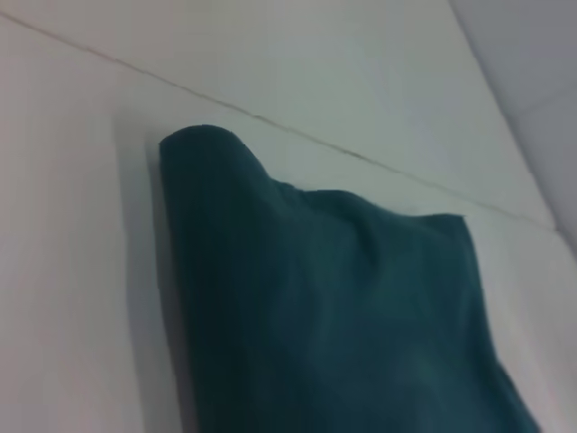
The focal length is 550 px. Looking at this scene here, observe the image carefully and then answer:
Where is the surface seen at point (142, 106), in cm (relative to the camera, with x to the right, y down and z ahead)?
(-7.9, -6.5, 31.5)

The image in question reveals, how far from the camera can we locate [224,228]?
263 millimetres

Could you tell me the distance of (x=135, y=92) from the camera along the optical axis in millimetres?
317

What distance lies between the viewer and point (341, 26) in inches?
22.99

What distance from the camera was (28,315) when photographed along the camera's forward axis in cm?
21.4

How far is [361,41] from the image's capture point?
607 millimetres

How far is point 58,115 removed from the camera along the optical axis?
0.885ft

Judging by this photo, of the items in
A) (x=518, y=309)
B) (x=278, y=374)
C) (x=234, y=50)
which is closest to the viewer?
(x=278, y=374)

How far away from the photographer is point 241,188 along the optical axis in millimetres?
275

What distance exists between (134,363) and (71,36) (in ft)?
0.60

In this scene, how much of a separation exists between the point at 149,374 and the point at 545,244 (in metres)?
0.65

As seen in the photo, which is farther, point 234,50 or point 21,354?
point 234,50

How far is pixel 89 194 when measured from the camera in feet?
0.85

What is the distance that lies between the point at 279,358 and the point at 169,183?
4.25 inches

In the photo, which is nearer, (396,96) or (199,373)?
(199,373)

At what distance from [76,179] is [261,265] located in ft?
0.31

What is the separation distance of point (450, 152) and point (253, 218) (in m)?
0.43

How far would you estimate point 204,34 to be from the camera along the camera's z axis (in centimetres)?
39.4

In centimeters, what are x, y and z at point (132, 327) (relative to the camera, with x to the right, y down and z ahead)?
(-6.6, 4.7, 24.2)

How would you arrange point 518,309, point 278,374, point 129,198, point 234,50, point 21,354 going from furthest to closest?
point 518,309
point 234,50
point 129,198
point 278,374
point 21,354

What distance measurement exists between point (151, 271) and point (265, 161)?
5.44 inches

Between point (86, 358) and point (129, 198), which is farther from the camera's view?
point (129, 198)

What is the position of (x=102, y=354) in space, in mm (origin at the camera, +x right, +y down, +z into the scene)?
(-74, 55, 227)
